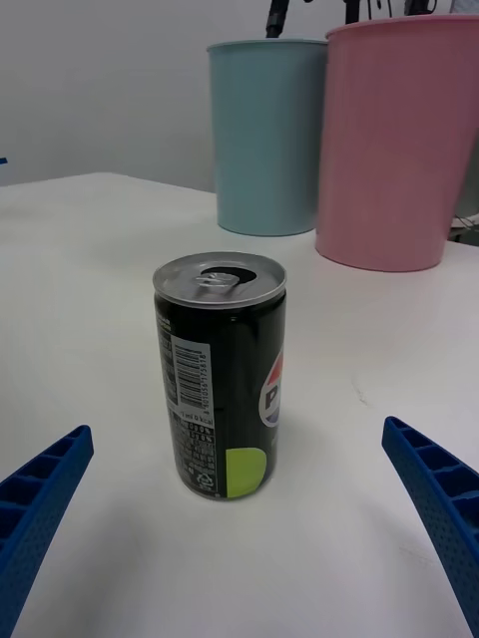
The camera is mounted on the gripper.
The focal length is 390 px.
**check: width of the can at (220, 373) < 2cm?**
No.

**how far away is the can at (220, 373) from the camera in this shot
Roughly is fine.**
Approximately 0.15m.

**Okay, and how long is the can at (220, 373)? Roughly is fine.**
Approximately 0.11m.

